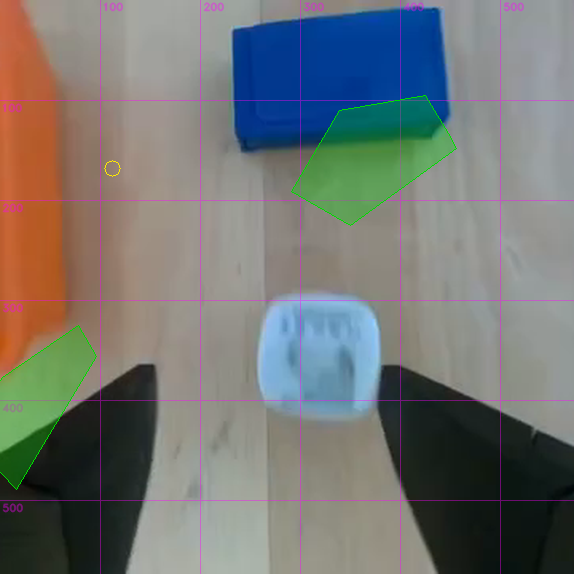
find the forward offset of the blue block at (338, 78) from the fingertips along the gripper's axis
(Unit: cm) Something like 6.3 cm.
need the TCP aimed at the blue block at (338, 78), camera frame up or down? Go up.
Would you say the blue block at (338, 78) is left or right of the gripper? Right, that's it.
